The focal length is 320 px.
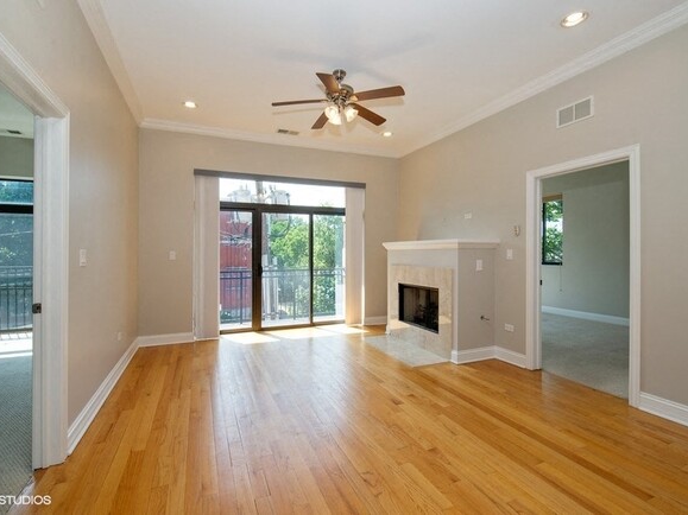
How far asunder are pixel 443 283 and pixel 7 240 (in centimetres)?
650

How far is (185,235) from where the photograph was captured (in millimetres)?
4706

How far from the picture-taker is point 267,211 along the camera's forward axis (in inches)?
210

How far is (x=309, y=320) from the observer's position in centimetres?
570

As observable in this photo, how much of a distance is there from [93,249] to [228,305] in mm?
2769

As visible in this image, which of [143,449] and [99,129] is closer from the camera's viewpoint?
[143,449]

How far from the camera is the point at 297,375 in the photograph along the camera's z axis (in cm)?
343

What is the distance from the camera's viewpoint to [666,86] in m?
2.67

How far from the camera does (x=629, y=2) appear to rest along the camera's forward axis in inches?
97.5

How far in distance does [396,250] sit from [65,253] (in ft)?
13.3

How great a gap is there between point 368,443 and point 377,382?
1.06m

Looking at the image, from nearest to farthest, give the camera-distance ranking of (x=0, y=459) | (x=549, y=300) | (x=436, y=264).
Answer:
(x=0, y=459), (x=436, y=264), (x=549, y=300)

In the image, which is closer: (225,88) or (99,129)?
(99,129)

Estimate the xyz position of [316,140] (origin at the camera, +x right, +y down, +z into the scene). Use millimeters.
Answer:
(-461, -1943, 5319)

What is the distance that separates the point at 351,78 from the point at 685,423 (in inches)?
165

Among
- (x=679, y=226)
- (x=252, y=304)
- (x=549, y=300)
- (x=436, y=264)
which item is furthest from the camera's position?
(x=549, y=300)

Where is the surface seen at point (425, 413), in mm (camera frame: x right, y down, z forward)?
(666, 1276, 2651)

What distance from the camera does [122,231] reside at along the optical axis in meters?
3.59

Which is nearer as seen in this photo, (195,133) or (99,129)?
(99,129)

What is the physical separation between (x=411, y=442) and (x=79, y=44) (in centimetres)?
370

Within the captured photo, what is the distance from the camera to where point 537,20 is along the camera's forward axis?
2.66m

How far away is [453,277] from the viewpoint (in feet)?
13.1

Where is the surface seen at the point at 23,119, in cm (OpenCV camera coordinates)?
(-427, -184, 413)
